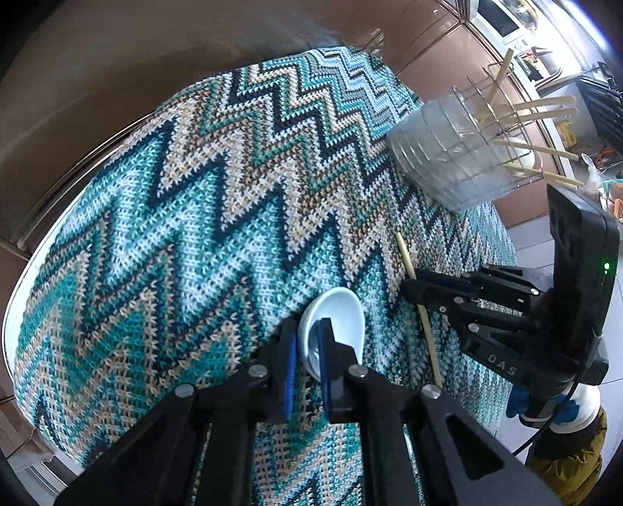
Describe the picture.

A black gripper holds a white spoon-like utensil over a teal, navy and beige zigzag cloth, with a wire basket holding wooden sticks and a second black gripper device nearby.

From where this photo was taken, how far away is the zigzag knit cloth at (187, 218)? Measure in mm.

106

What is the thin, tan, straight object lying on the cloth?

It looks like a wooden chopstick or stick.

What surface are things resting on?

They are on a rounded table covered with a knitted cloth.

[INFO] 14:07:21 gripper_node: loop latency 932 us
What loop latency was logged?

932 us

